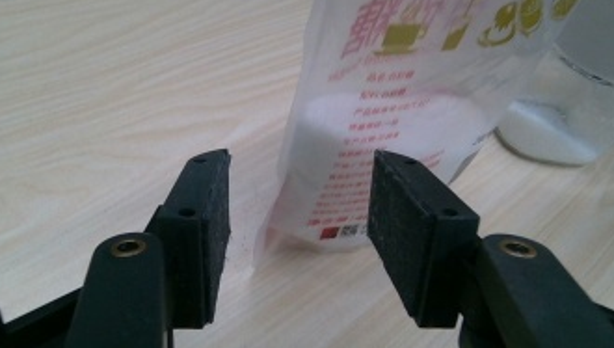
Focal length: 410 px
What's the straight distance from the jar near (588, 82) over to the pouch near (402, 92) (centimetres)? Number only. 17.6
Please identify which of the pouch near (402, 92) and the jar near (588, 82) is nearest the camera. pouch
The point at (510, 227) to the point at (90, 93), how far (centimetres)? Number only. 25.9
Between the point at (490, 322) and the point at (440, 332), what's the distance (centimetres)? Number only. 13.1
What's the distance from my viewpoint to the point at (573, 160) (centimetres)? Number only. 28.0
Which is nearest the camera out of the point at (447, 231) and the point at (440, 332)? point at (447, 231)
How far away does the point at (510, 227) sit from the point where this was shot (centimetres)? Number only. 23.9
